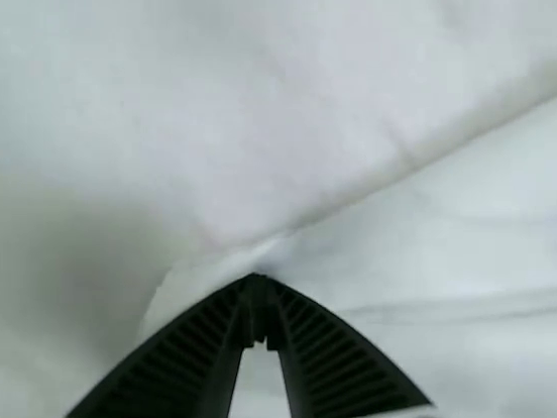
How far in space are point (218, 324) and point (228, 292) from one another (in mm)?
14

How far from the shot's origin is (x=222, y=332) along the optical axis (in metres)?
0.105

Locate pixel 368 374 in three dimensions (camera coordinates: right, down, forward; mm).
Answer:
(18, 33, 91)

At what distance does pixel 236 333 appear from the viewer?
11.2cm

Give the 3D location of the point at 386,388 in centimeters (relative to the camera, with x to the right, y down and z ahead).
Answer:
(2.1, 3.5, 8.8)

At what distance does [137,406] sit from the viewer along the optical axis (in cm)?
8.4

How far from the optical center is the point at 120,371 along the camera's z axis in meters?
0.092

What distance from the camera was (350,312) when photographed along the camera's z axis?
6.01 inches

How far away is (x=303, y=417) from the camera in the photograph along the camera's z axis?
0.279 feet

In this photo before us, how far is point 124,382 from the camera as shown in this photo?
0.089 meters

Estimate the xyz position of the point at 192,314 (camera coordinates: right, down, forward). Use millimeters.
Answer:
(-21, 25, 110)

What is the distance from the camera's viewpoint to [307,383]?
0.297ft

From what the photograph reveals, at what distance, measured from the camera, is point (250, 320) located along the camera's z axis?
11.8 centimetres

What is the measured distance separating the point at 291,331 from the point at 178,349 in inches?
1.01
